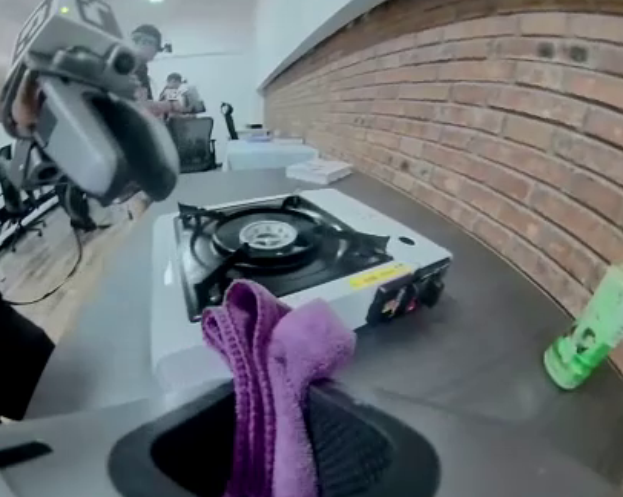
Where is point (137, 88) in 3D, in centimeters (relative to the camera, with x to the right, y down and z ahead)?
(-14.3, -14.4, 14.5)

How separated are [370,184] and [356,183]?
51 millimetres

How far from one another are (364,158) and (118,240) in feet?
7.594

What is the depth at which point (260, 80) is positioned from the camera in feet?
10.063

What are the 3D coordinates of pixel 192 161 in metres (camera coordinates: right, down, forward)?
(-1.521, -1.171, 2.705)

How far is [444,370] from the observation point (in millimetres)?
225

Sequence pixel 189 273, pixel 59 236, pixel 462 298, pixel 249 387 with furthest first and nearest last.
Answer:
pixel 59 236 > pixel 462 298 > pixel 189 273 > pixel 249 387

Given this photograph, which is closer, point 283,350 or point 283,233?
point 283,350

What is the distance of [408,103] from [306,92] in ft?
4.092

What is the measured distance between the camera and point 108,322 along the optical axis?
216 mm

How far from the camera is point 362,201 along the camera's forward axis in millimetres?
669

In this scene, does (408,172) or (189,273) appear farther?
(408,172)

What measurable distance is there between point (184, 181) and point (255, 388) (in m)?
0.881

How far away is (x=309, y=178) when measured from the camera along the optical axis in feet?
2.684

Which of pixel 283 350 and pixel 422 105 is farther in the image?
pixel 422 105

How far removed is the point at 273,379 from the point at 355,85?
1.255m

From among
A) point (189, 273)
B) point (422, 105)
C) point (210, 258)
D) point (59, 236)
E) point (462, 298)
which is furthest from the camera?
point (59, 236)

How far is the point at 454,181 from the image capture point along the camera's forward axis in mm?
588

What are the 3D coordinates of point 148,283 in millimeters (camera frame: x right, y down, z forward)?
(-243, 49, 290)

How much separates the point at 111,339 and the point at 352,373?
0.277m

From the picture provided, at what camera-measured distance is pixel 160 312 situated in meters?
0.157

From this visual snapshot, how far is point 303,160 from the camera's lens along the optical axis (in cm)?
150.2

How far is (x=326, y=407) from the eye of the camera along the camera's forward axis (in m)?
0.078
